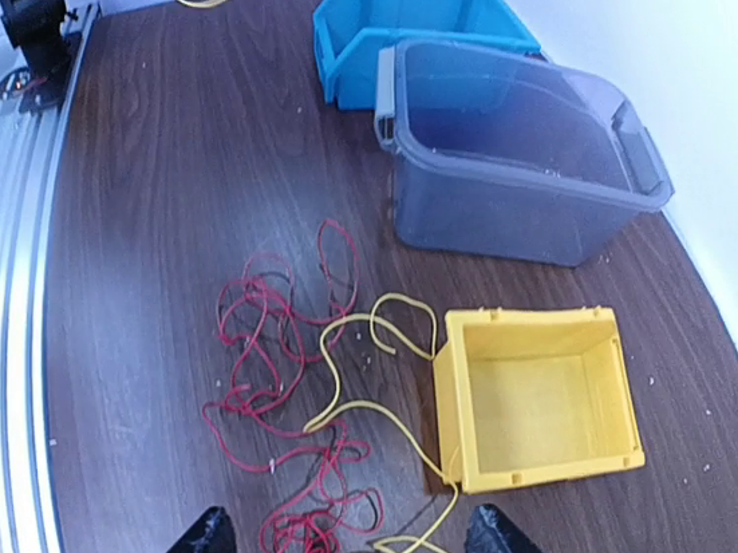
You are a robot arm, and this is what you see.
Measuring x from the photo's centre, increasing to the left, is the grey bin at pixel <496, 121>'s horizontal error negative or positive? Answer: negative
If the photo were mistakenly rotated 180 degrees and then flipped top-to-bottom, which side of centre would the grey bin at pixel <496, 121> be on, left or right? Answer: left
